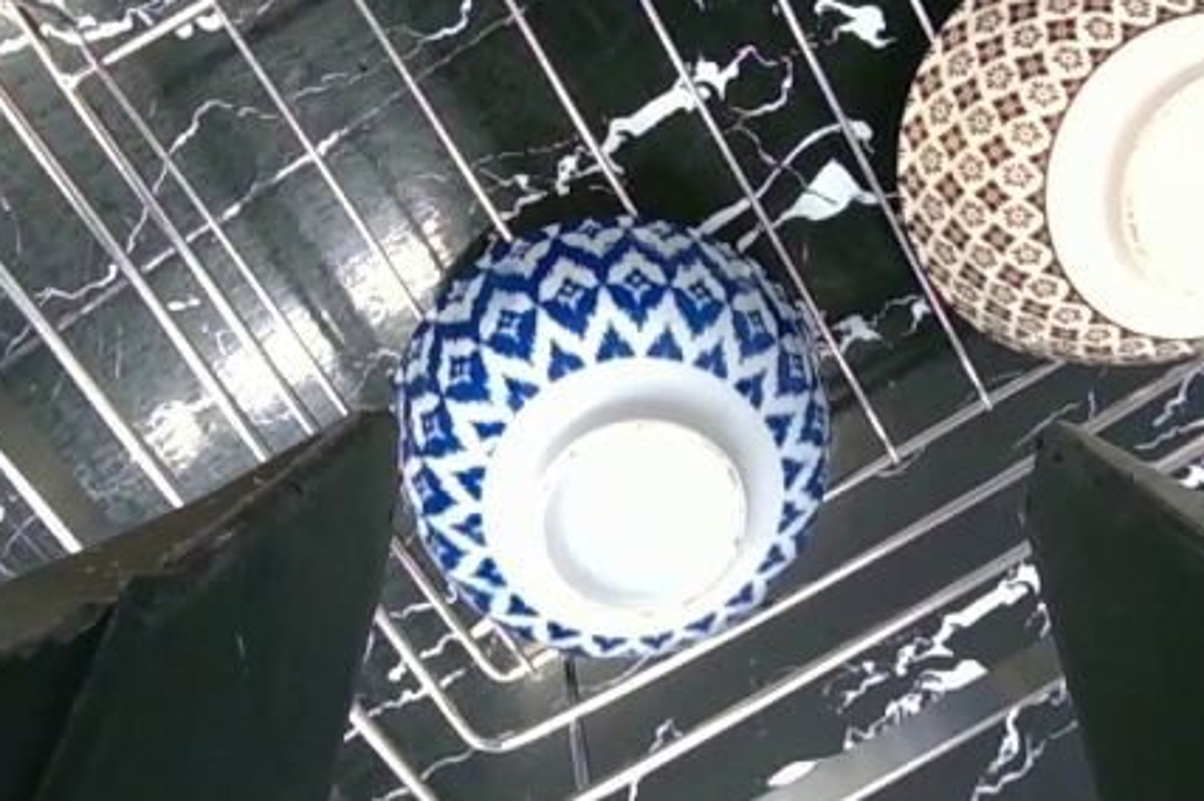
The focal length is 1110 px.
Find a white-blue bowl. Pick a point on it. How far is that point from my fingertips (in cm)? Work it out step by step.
Where the fingertips would meet: pixel (702, 444), depth ~ 14.9 cm
White-blue bowl: pixel (613, 413), depth ~ 23.8 cm
Ahead = object depth - fingertip depth = 23.8 - 14.9 = 8.9 cm
Right of the fingertips ~ -2.0 cm
Down from the fingertips ~ 0.5 cm
Total distance = sqrt(ahead**2 + right**2 + down**2) = sqrt(8.9**2 + (-2.0)**2 + 0.5**2) = 9.1 cm
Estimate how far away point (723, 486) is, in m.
0.239
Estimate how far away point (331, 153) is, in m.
0.295
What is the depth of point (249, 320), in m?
0.303
